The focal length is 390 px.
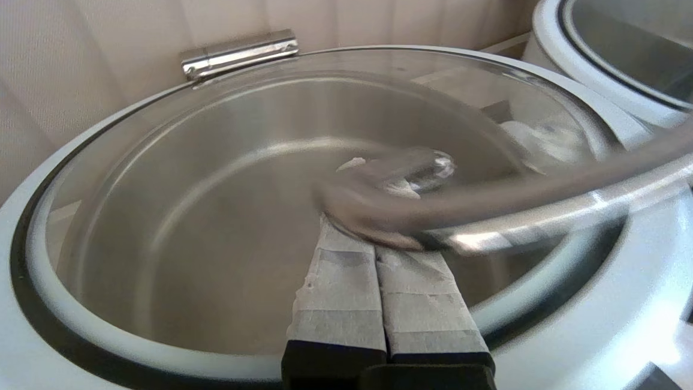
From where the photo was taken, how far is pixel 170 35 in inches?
13.84

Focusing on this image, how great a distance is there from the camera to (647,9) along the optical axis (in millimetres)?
489

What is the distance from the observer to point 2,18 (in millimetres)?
286

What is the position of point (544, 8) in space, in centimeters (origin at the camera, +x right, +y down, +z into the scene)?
(22.3, -21.2, 44.7)

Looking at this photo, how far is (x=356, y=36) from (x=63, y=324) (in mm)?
401

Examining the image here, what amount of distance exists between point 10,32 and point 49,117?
77 millimetres

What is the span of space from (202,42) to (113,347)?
12.79 inches

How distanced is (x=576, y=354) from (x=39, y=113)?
1.398 ft

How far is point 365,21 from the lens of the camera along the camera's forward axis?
436 millimetres

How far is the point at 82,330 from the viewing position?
0.12m

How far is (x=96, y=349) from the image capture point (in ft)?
0.38

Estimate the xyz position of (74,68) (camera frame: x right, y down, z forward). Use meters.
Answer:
(-0.238, -0.110, 0.331)

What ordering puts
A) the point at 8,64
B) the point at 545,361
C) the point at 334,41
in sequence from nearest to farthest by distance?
the point at 545,361 → the point at 8,64 → the point at 334,41

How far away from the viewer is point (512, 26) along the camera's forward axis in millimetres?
556

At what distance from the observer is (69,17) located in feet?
1.00

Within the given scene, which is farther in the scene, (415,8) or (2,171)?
(415,8)

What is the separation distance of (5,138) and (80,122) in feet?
0.20

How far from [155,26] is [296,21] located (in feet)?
0.44

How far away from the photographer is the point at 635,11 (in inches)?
19.37

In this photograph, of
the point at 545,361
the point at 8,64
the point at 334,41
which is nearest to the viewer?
the point at 545,361

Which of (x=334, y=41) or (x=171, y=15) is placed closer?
(x=171, y=15)

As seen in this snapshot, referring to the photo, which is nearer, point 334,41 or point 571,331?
point 571,331

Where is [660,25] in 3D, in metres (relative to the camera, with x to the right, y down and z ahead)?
(0.383, -0.207, 0.488)
